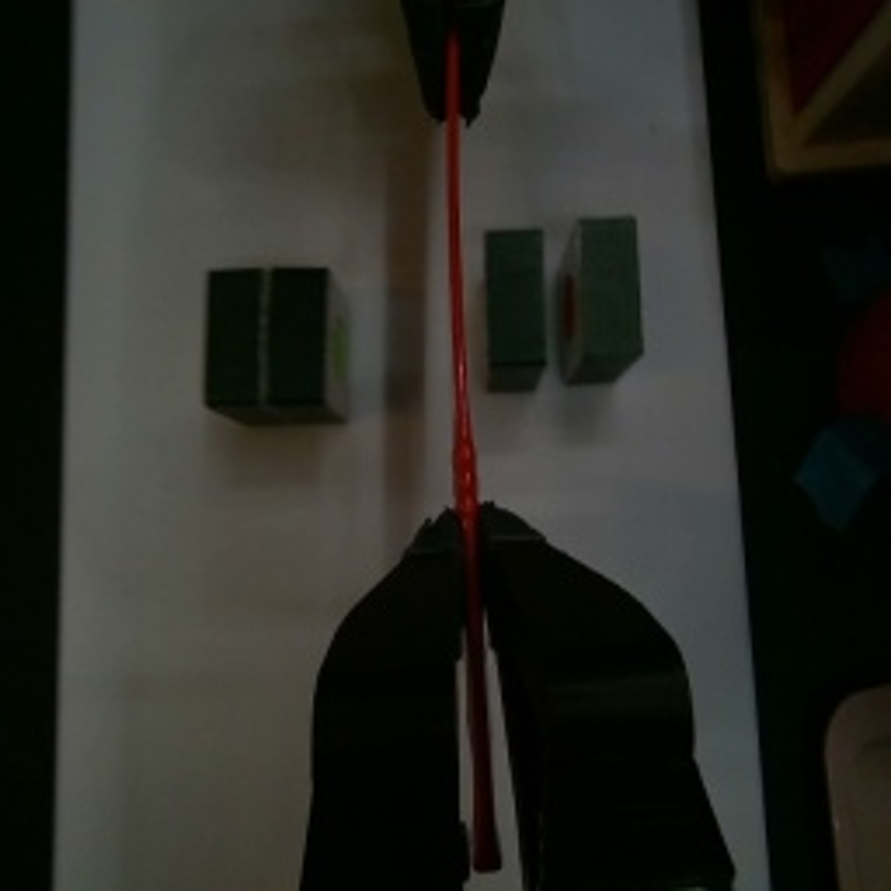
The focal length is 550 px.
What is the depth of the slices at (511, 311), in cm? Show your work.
True size ≈ 1.8 cm
Opposite edges: (489, 311), (544, 311)
Apparent size = 544 − 489 = 55 px
Distance = focal length × true size / apparent size = 550 × 1.8 / 55 = 18.0 cm
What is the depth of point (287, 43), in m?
0.229
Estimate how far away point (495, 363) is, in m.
0.179
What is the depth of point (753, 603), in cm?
19.8
